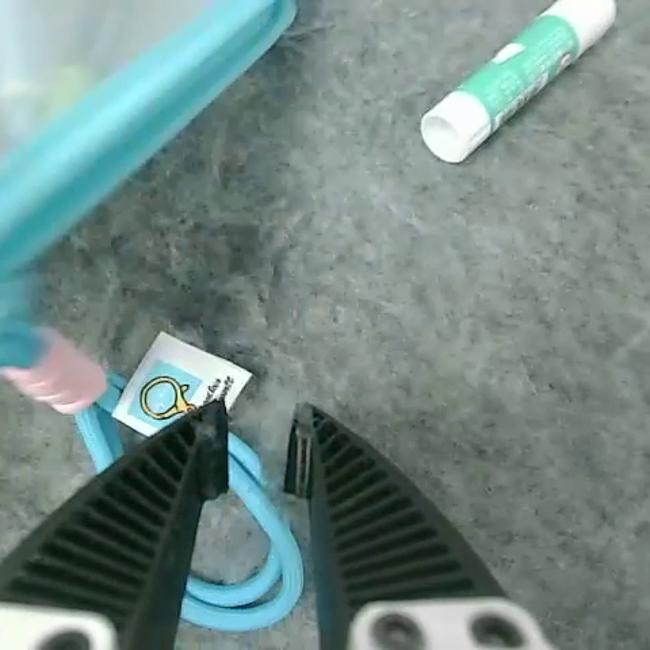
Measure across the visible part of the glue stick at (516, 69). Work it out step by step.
True size ~ 1.9 cm
Edges: (500, 50), (536, 92)
Size in the image = sqrt((536 - 500)**2 + (92 - 50)**2) = 55 px
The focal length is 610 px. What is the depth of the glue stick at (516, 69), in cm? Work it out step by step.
Depth = focal length * true size / size in the image = 610 * 1.9 / 55 = 21.1 cm
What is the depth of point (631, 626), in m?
0.176
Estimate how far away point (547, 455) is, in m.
0.189
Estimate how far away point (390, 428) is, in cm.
18.8
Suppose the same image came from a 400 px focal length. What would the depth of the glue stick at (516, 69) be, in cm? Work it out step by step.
Depth = focal length * true size / size in the image = 400 * 1.9 / 55 = 13.8 cm
